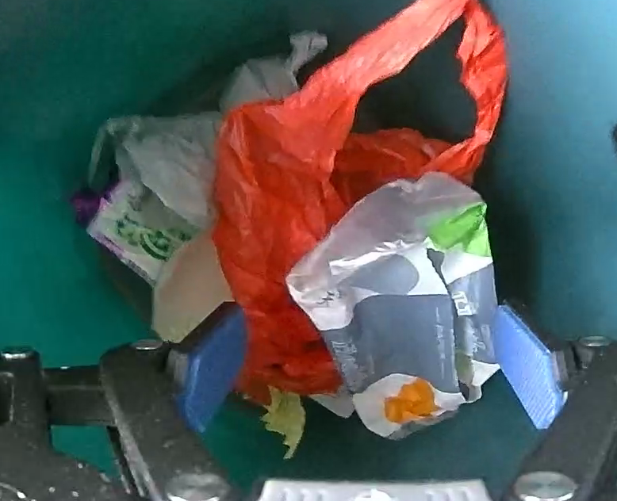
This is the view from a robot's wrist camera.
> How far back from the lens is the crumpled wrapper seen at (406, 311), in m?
approx. 0.20 m
